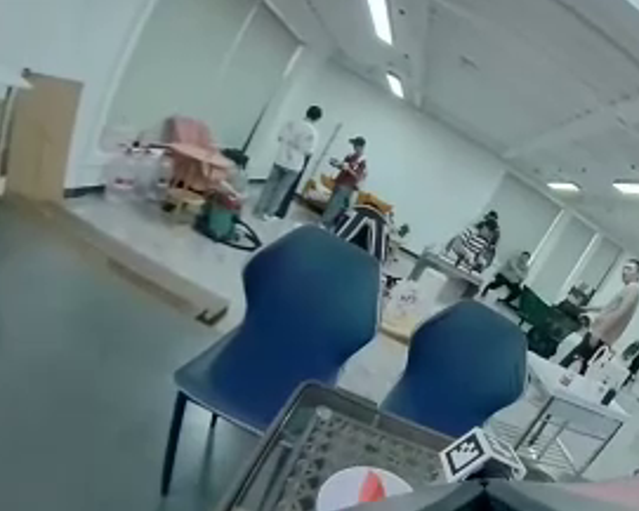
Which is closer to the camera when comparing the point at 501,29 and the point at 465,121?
the point at 501,29

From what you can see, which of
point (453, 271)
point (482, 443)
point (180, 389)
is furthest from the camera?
point (453, 271)

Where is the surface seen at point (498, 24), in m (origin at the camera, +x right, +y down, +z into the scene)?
(1.277, -1.980, 2.481)

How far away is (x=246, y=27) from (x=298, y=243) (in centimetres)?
434.0

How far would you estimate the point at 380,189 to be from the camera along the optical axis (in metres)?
5.661

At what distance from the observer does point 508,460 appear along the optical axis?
0.348m

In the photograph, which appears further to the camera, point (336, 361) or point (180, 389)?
point (336, 361)

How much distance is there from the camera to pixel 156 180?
12.761 ft

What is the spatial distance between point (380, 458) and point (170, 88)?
4391 millimetres

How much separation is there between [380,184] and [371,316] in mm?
4789

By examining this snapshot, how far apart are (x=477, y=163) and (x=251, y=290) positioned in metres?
4.830

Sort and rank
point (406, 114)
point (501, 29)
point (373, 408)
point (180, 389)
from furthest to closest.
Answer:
1. point (406, 114)
2. point (501, 29)
3. point (180, 389)
4. point (373, 408)

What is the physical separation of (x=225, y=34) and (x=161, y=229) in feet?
7.964

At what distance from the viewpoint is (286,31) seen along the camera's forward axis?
519.0cm

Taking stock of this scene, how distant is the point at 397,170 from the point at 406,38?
204.0cm

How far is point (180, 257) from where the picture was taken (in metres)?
3.103

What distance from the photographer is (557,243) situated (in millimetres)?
4473

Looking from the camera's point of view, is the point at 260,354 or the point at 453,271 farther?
the point at 453,271

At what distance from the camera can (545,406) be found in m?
1.578

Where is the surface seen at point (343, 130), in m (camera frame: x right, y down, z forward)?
(0.299, -1.989, 5.801)

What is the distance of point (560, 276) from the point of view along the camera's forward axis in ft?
14.735

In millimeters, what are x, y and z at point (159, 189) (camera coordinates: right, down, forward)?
(-1645, -673, 3864)

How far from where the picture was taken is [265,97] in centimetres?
584.6
